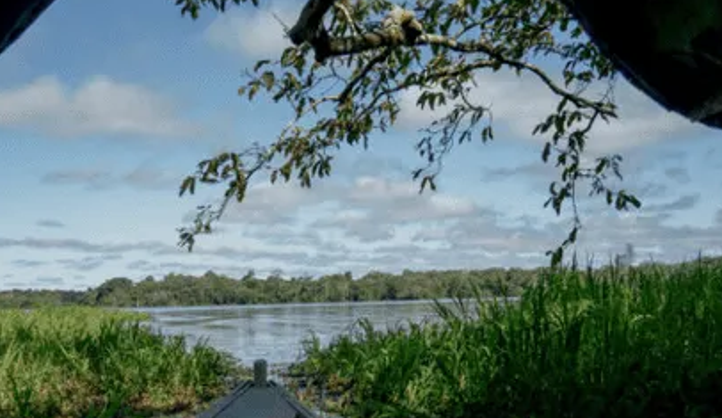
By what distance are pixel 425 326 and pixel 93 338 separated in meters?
3.67

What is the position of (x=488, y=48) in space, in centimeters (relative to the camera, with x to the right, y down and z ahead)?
(126, -160, 787)

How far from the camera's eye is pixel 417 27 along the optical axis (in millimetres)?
7042

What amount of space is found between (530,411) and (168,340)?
587 cm

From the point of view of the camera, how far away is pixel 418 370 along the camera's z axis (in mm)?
6754

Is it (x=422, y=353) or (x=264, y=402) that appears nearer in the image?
(x=264, y=402)

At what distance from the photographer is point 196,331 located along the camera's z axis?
2229 centimetres

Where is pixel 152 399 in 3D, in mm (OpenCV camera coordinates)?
(-1909, 1738, 6944)

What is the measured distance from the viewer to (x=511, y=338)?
588 centimetres

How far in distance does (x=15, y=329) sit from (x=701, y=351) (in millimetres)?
7169

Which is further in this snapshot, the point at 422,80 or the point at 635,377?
the point at 422,80

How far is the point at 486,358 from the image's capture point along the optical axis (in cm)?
607

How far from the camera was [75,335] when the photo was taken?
28.6 ft

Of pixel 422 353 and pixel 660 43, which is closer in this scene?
pixel 660 43

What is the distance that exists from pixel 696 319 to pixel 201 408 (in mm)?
4252

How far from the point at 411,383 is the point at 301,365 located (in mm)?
3905

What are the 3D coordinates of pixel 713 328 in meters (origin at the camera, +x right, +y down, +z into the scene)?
(2.41, 0.82, 5.63)

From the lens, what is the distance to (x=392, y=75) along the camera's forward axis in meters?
8.20

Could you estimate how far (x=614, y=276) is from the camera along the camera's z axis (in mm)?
6824

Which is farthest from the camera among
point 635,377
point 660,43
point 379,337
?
point 379,337

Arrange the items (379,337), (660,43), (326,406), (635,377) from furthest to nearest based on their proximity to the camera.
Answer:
(379,337) > (326,406) > (635,377) > (660,43)

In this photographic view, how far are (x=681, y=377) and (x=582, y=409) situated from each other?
62 centimetres

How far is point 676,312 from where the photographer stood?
19.8 ft
